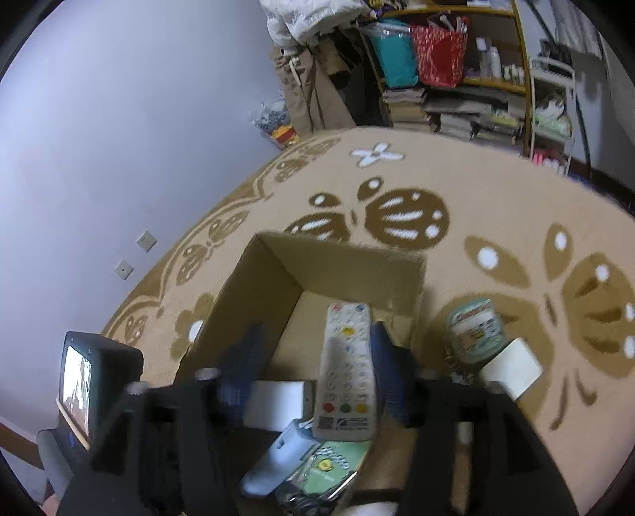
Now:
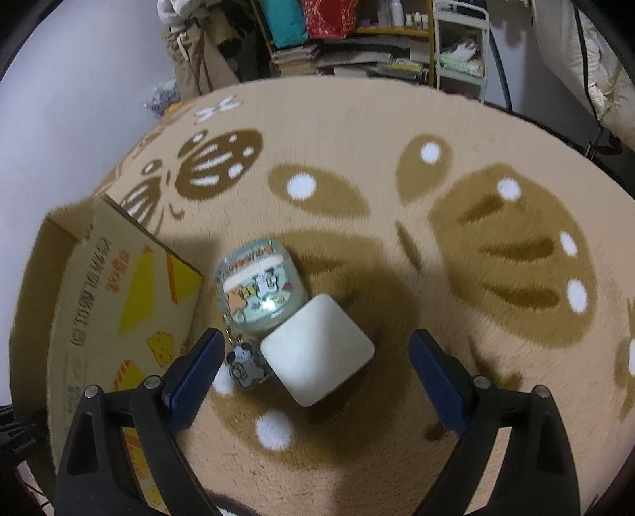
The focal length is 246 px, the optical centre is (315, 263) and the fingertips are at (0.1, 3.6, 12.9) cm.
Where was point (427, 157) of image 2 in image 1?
[558, 244]
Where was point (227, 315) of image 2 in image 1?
[460, 350]
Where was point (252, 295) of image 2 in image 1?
[480, 337]
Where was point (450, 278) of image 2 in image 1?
[570, 332]
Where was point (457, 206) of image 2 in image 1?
[575, 285]
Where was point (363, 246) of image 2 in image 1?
[528, 308]
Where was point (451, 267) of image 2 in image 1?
[570, 325]
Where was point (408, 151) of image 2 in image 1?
[548, 238]
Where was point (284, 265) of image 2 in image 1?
[497, 318]
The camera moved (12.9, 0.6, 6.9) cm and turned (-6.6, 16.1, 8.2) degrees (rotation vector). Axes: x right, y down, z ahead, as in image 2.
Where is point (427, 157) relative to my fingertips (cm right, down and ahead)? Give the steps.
Same point in image 1: (558, 244)
Lens distortion: too large to triangulate
Depth ≈ 18.2 cm
Right of the camera ≈ 9.6 cm
Down from the camera ≈ -9.2 cm
Offset = (right, down, depth) - fingertips = (9.6, -9.2, 18.2) - (0.1, 3.6, 12.9) = (9.5, -12.8, 5.3) cm
Is that point where the fingertips would close? no
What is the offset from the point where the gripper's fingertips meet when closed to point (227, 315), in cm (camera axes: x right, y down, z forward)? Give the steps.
Same point in image 1: (460, 350)
Lens distortion: too large to triangulate
Depth ≈ 13.8 cm
Right of the camera ≈ -5.3 cm
Down from the camera ≈ 3.1 cm
Offset = (right, down, depth) - fingertips = (-5.3, 3.1, 13.8) - (0.1, 3.6, 12.9) = (-5.4, -0.5, 0.9) cm
Is that point where the fingertips would close? no
